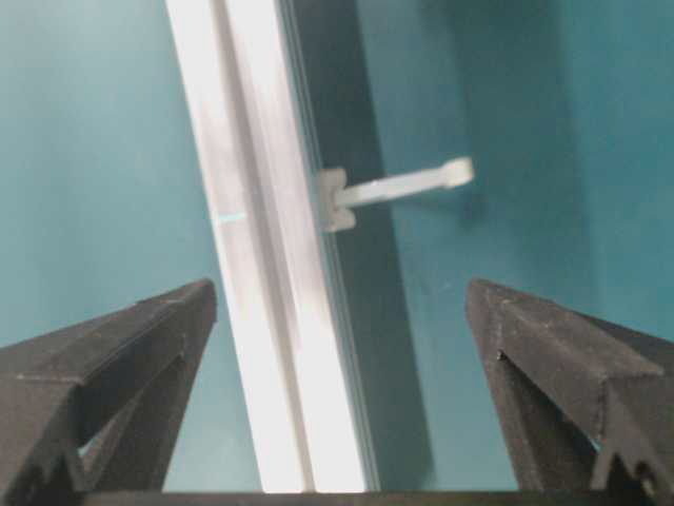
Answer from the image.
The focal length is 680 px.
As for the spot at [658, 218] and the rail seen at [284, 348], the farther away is the spot at [658, 218].
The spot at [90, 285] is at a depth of 9.9 inches.
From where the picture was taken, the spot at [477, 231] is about 9.2 inches away.
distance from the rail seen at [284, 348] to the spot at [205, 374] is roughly 2.8 inches
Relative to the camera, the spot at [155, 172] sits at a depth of 9.6 inches.
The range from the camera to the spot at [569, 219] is 9.1 inches.
